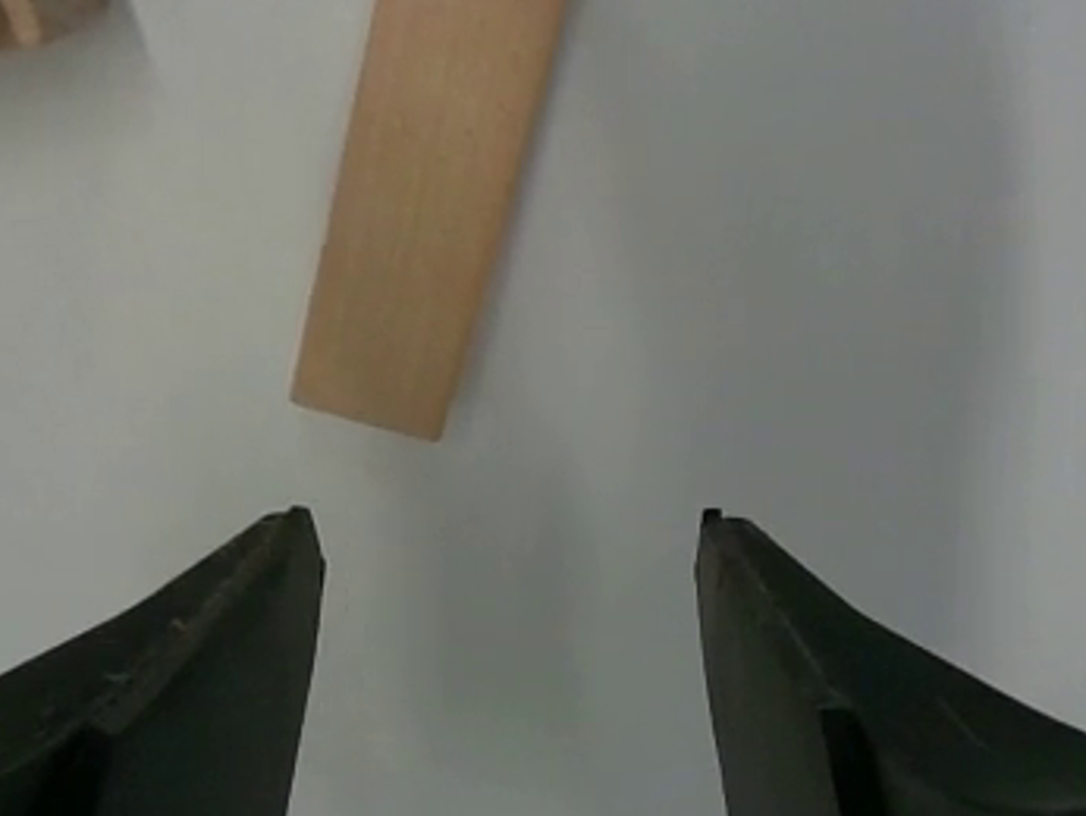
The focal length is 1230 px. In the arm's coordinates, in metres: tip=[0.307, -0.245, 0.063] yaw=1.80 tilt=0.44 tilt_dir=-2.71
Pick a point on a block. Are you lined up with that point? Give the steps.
Block: pixel (472, 1)
Spot straight below the gripper: (549, 356)
Error right in the image ≈ -0.009 m
Error up in the image ≈ 0.058 m
Image right, in the arm's axes = (cos(yaw), sin(yaw)) = (cos(1.80), sin(1.80)) = (-0.227, 0.974)
Image up, in the arm's axes = (-sin(yaw), cos(yaw)) = (-0.974, -0.227)
Move = error right × image right + error up × image up = -0.009 × (-0.227, 0.974) + 0.058 × (-0.974, -0.227) = (-0.054, -0.022) m
Goal = tip + move = (0.307, -0.245) + (-0.054, -0.022) = (0.253, -0.267) m
Distance to move = √((-0.054)² + (-0.022)²) = 0.058 m
Lined up (within 0.02 m)? 0.058 ≥ 0.02, so no
